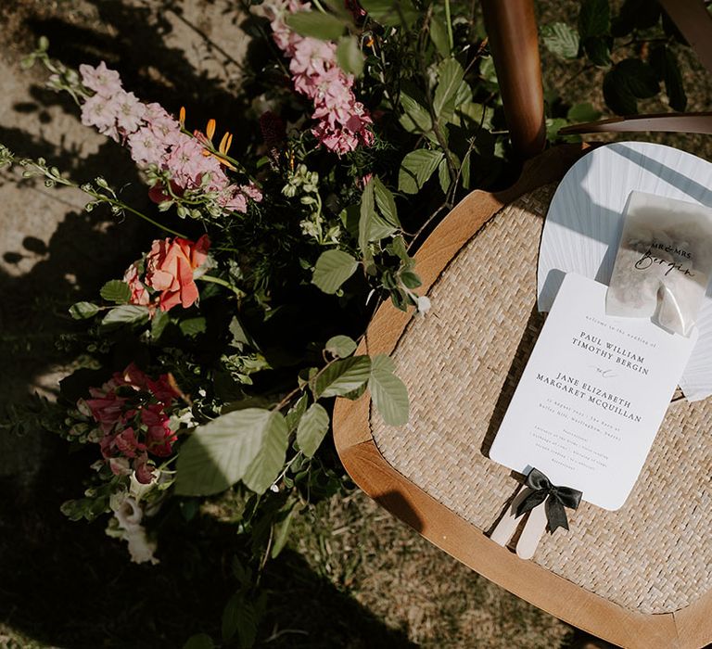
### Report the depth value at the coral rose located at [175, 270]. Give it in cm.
Estimated at 102.9 cm.

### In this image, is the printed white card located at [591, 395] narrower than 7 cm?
nope

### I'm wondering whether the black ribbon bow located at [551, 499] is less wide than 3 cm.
nope

